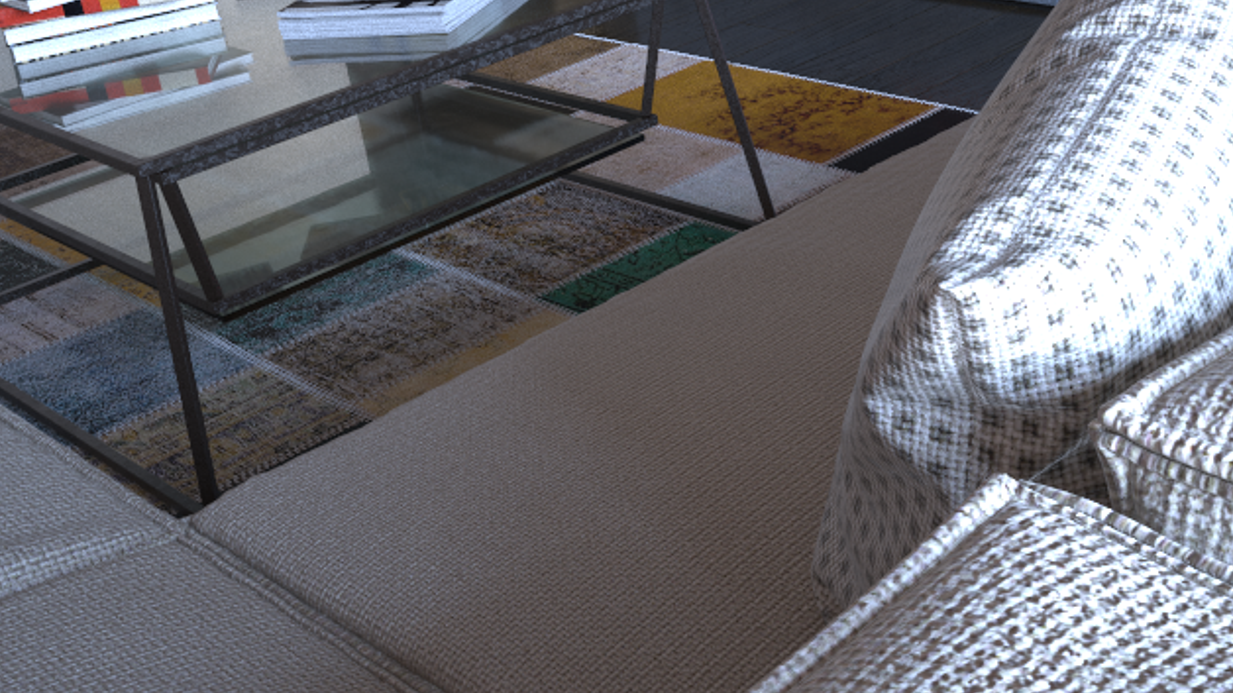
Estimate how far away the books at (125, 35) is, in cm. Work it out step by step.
Endpoints: (14, 56), (216, 10)
Actual span ≈ 26.9 cm
Span in the image = √((216 - 14)² + (56 - 10)²) = 207 px
Focal length ≈ 1740 px
Distance from the camera = focal length × actual span / span in the image = 1740 × 26.9 / 207 = 226.1 cm
